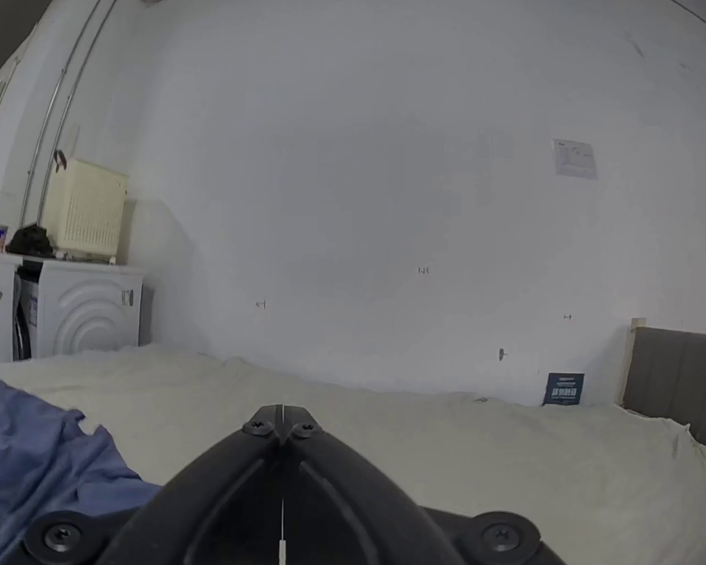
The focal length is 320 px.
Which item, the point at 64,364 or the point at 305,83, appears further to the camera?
the point at 305,83

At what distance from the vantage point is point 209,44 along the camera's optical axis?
55.60 inches

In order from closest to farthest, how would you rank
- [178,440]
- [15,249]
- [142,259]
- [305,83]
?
1. [178,440]
2. [15,249]
3. [305,83]
4. [142,259]

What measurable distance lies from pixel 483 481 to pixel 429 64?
151.6 centimetres

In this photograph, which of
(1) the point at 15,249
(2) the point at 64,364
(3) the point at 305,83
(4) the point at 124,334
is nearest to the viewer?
(2) the point at 64,364

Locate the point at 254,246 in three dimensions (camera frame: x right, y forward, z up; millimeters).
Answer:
(-419, 1298, 157)

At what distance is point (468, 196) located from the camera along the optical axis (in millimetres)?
1167

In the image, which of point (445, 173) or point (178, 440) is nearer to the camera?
point (178, 440)

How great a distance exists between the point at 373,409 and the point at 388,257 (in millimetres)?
561

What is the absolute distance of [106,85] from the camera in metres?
1.478

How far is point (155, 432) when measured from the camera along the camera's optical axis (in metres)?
0.509

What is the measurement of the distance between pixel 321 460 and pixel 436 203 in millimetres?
1209

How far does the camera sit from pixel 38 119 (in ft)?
3.425

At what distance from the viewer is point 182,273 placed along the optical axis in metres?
1.360

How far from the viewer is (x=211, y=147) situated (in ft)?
4.475

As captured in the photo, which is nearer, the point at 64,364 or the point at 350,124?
the point at 64,364

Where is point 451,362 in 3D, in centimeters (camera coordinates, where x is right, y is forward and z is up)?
(37.4, 114.5, -29.5)

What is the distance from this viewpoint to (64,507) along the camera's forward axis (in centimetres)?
22.3

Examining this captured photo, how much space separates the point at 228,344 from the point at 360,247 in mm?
708

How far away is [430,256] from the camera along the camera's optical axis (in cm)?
117.8

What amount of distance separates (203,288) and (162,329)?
13.33 inches

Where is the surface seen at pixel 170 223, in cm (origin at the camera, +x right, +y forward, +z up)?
(-91.2, 138.9, 30.1)

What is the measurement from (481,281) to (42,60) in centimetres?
270.8
